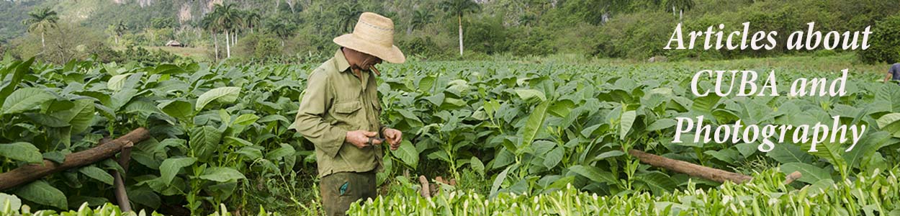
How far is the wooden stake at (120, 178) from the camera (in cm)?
255.9
